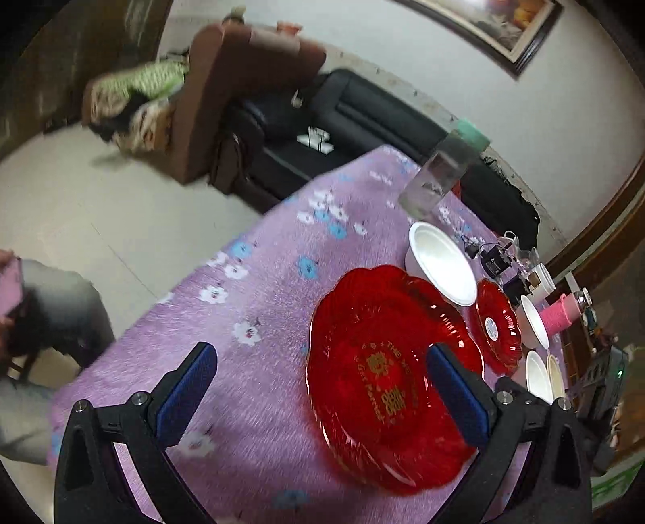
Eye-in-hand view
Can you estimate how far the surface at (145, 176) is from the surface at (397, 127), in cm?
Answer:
Estimated: 153 centimetres.
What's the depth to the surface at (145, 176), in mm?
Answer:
1114 millimetres from the camera.
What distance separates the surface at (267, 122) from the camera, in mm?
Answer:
989 millimetres, roughly.
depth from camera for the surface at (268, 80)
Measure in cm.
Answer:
About 102 centimetres from the camera.
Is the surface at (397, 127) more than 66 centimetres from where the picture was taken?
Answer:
yes
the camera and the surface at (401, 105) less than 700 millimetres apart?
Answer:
no
